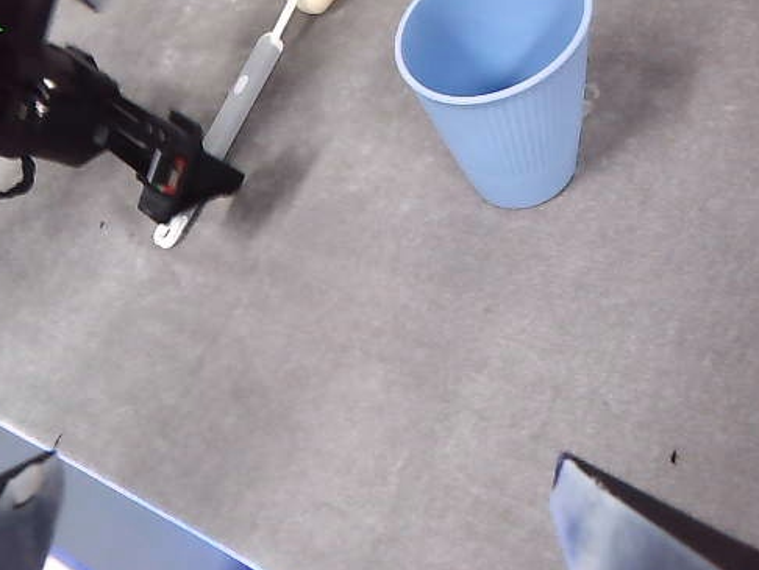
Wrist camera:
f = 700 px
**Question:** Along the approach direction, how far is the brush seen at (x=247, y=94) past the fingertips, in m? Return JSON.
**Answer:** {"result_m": 0.392}

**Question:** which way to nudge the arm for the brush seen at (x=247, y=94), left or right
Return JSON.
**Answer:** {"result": "left"}

